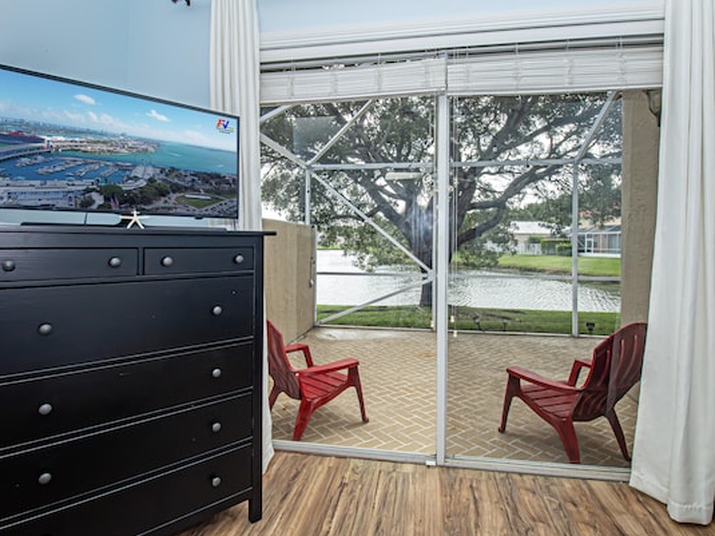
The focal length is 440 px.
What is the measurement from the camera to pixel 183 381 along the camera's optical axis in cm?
168

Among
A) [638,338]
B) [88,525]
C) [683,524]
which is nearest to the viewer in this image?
[88,525]

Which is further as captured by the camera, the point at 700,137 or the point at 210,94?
the point at 210,94

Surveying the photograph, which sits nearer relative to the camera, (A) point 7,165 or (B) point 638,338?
(A) point 7,165

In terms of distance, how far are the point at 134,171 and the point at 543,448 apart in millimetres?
2507

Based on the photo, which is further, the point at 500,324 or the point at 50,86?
the point at 500,324

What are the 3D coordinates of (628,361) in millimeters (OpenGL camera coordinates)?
(1450, -500, -2378)

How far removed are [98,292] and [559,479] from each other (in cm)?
240

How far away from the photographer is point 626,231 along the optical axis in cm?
238

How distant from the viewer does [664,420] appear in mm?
2187

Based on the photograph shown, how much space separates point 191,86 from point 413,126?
4.43 feet

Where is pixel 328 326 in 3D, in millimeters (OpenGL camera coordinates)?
(-203, -402, -2994)

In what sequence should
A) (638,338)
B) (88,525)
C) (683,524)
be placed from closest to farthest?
(88,525)
(683,524)
(638,338)

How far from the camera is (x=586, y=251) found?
2.42m

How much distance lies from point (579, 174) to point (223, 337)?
2.01m

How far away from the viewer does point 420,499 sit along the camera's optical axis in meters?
2.17

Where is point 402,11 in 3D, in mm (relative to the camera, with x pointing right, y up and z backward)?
(245, 1395, -2367)

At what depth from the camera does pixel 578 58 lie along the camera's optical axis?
228 cm

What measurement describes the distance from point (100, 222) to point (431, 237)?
1.88 meters

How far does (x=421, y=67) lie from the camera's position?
237 centimetres

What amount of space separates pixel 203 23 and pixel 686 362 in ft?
10.2

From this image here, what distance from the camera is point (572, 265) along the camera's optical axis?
2.44 meters

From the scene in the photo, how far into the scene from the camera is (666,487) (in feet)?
7.04
